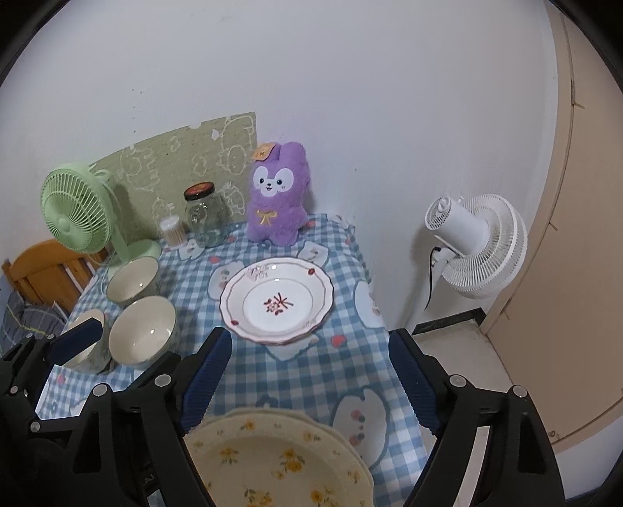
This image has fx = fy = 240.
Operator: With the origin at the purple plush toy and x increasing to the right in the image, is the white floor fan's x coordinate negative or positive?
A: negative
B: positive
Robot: B
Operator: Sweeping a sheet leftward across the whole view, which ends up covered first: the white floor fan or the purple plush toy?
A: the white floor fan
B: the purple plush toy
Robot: A
